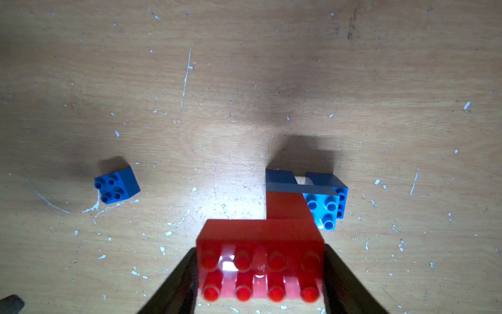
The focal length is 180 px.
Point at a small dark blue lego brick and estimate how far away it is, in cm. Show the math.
Pixel: (117, 185)
Endpoints: (112, 173), (121, 200)
Size in pixels = √((121 − 112)² + (200 − 173)²) = 28 px
Actual size ≈ 3.0 cm
Depth = focal length × actual size / size in pixels = 180 × 3.0 / 28 = 19.3 cm
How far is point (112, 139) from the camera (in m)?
0.206
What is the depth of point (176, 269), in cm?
7.8
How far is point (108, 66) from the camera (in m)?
0.189
